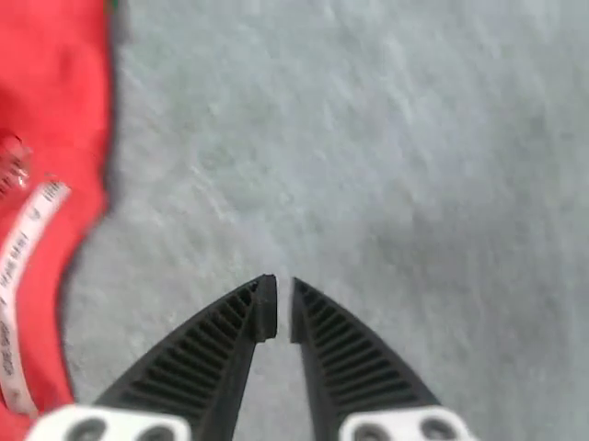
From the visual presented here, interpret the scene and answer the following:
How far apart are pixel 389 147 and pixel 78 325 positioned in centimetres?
16.7

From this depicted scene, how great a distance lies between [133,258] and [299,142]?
0.303 feet

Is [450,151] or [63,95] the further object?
[450,151]

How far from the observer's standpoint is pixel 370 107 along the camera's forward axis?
0.599ft

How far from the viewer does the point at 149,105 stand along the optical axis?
0.577 feet

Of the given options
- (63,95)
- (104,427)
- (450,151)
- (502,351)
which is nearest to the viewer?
(104,427)

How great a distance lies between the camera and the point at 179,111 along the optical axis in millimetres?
177

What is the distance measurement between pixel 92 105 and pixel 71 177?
1.27 inches

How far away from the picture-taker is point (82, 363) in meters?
0.201

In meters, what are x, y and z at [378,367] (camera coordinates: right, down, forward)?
(0.017, 0.032, 0.092)

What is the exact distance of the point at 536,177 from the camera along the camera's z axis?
7.69 inches

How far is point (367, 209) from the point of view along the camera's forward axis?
193mm

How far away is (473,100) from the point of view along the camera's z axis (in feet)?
0.607

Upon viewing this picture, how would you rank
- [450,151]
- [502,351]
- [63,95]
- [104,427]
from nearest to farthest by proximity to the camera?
[104,427]
[63,95]
[450,151]
[502,351]

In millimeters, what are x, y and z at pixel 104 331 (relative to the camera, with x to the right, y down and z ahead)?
(-94, 52, 198)

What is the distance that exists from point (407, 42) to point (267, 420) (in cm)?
19.4

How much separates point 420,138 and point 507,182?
48mm

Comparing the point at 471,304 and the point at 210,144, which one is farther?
the point at 471,304

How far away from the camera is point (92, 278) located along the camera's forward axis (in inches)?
7.54

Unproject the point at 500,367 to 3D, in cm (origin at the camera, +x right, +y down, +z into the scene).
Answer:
(10.3, 7.6, 21.8)

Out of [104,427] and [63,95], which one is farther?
[63,95]

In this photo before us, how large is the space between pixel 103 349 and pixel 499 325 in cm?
19.6

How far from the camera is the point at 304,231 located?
0.634 feet
